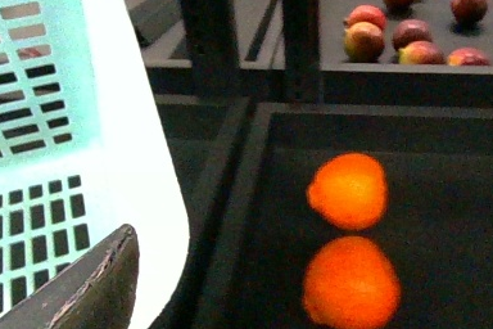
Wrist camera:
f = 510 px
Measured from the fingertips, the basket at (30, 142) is 35.9 centimeters away.
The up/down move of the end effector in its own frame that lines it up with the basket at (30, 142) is 13.0 centimeters down.
